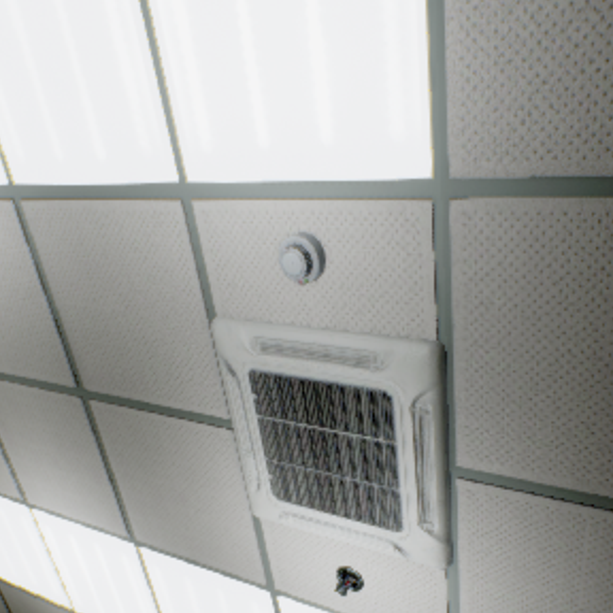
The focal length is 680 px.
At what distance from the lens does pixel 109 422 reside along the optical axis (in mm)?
3495

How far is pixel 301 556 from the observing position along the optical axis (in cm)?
308

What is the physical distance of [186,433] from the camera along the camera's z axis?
3189mm

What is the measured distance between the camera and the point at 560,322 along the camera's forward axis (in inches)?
80.2

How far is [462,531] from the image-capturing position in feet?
8.21

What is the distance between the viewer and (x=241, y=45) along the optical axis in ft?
7.58

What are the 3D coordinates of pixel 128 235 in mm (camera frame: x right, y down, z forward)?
(-720, -259, 2894)

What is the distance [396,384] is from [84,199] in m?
1.53

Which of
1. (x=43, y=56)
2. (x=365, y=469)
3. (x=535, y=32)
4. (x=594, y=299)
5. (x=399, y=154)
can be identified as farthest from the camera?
(x=43, y=56)

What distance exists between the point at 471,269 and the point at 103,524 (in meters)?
2.89

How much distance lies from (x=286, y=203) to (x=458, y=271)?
25.2 inches

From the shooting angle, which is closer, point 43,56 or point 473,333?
point 473,333

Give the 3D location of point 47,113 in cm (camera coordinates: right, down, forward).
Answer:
(-101, -71, 289)

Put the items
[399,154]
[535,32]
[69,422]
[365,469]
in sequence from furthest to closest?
[69,422], [365,469], [399,154], [535,32]

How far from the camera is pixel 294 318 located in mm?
2579

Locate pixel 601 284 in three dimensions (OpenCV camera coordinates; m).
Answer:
(0.82, -0.05, 1.94)

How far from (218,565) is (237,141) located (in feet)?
7.21

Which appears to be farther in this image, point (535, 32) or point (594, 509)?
point (594, 509)

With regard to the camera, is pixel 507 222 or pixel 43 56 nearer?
pixel 507 222

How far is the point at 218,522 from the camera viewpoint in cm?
333

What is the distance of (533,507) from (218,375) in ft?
4.57

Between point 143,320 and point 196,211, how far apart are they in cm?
64

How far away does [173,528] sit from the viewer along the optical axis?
11.7 ft
